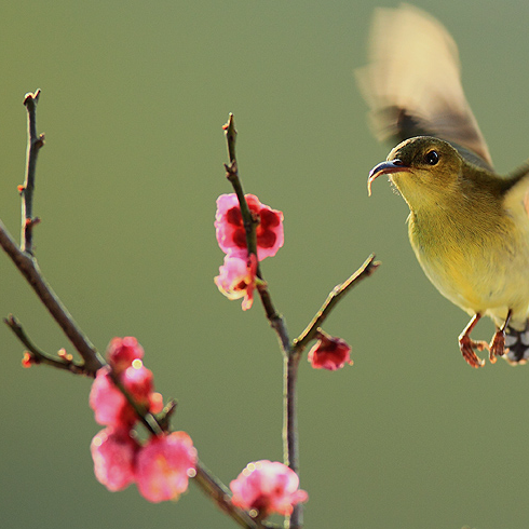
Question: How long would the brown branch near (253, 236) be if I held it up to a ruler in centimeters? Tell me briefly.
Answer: 5.7 cm end to end.

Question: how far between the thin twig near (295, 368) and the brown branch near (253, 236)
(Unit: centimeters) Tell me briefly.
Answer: Looks like 3.3 cm.

